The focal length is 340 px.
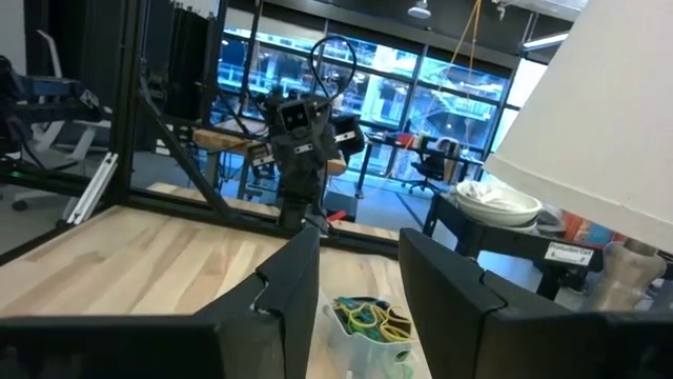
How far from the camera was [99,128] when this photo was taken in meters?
2.15

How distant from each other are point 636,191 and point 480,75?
5136 mm

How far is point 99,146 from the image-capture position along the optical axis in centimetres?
213.4

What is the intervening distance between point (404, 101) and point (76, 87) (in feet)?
14.43

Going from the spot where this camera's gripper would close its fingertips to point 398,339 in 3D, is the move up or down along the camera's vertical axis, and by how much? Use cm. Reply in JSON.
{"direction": "down", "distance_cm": 17.5}

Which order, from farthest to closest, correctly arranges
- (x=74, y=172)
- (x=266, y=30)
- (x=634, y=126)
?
(x=266, y=30) > (x=74, y=172) > (x=634, y=126)

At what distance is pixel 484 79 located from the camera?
4735 mm

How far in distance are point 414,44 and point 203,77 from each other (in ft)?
10.15

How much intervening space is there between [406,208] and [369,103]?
65.46 inches

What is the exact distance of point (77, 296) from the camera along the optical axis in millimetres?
424

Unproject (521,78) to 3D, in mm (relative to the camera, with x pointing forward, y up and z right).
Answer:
(4714, 1519, 2575)

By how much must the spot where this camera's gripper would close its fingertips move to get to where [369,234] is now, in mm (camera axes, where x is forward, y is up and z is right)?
(758, -98, 75)

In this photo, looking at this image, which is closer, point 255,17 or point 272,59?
point 255,17

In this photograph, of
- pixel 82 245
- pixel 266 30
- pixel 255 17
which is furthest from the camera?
pixel 266 30

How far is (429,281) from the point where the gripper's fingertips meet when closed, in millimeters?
29

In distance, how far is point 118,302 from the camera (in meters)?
0.43

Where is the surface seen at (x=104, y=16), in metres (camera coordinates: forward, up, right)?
(2.874, 1.457, -1.965)

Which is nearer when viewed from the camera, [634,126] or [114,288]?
[634,126]

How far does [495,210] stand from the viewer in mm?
1266

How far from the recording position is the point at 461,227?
133.8 cm

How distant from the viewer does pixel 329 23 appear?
4.47 meters

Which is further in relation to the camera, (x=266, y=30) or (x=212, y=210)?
(x=266, y=30)

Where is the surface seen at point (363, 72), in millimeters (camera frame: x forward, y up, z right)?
(4689, 1587, 378)

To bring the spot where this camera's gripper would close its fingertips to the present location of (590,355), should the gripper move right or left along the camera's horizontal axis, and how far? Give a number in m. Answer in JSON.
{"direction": "right", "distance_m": 0.020}

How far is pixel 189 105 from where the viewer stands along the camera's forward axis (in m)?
2.50

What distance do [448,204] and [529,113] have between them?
1.25 m

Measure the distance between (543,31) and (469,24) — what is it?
1.05 metres
